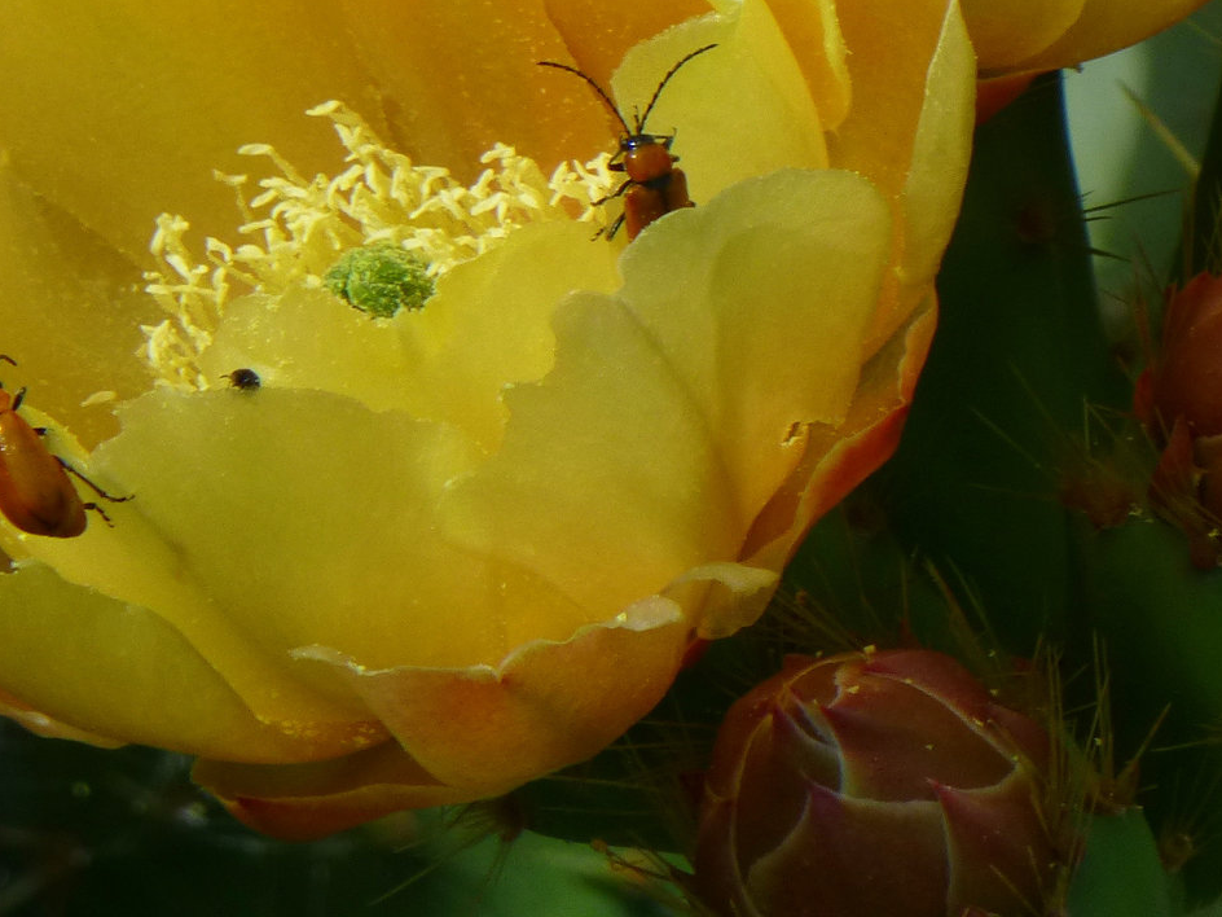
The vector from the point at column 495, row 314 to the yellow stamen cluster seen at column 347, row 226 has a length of 5 centimetres.
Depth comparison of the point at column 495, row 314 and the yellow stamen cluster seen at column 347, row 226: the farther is the yellow stamen cluster seen at column 347, row 226.
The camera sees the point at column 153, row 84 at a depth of 25 centimetres.
